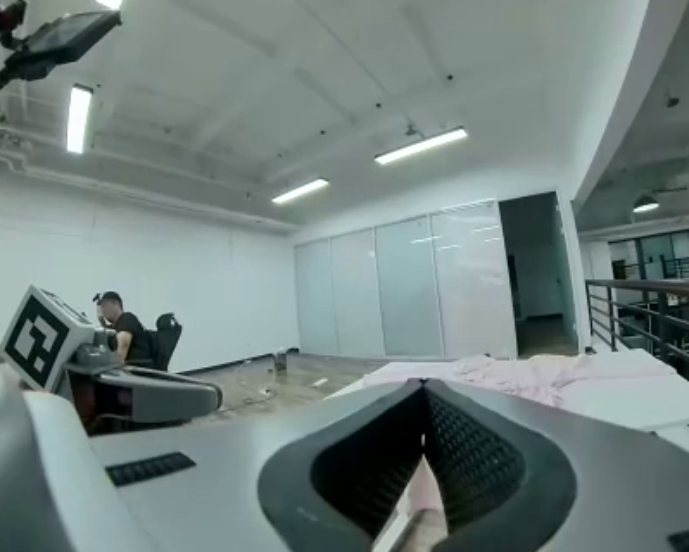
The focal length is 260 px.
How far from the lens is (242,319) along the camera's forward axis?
5.088 m

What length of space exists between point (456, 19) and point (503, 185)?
2266 mm

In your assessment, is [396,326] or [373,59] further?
[396,326]

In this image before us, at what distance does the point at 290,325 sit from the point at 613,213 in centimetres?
752.2

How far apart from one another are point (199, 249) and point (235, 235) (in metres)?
0.764

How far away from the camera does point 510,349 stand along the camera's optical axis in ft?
10.022

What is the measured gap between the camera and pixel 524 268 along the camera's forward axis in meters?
5.245

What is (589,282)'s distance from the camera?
2362mm

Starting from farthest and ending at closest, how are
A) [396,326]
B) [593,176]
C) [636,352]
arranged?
1. [396,326]
2. [593,176]
3. [636,352]

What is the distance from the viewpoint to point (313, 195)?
18.224 ft

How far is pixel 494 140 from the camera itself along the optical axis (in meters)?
3.096

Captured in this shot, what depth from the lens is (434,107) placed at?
3.027m

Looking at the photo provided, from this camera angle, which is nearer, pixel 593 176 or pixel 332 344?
pixel 593 176

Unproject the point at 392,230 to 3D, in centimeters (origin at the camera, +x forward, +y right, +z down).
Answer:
(429.1, 79.5, -77.3)

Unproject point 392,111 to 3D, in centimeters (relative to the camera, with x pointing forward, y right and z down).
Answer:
(321.6, 56.4, -232.3)

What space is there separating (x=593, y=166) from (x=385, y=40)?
8.317 ft

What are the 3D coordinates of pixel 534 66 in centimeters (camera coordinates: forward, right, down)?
(192.6, 205.1, -252.2)

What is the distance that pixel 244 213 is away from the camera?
190.67 inches

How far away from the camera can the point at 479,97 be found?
266.7 centimetres

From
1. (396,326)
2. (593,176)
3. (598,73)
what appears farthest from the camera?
(396,326)

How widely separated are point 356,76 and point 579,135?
105.34 inches

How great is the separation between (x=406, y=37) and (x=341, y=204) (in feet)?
10.629
